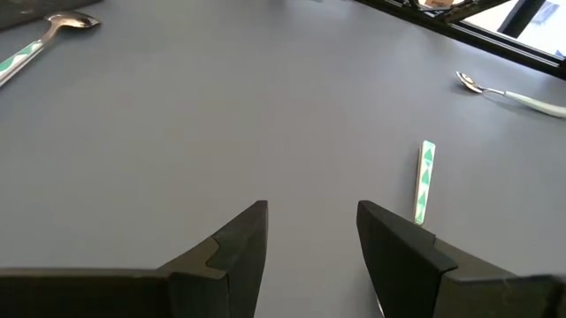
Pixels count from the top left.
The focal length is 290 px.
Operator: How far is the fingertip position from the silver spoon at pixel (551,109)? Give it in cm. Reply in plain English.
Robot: Measured from the fingertips, the silver spoon at pixel (551,109) is 43.1 centimetres away.
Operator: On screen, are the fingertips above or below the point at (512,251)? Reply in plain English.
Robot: In the camera image, the fingertips are above the point at (512,251).
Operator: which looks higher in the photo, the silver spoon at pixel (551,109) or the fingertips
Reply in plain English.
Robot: In the photo, the silver spoon at pixel (551,109) appears higher than the fingertips.
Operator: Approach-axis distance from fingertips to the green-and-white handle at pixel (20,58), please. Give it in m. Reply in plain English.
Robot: The forward offset of the green-and-white handle at pixel (20,58) from the gripper's fingertips along the tool axis is 0.129 metres.
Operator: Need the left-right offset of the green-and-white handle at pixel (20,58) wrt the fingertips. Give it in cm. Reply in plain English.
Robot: The lateral offset of the green-and-white handle at pixel (20,58) from the gripper fingertips is 20.9 centimetres to the left.
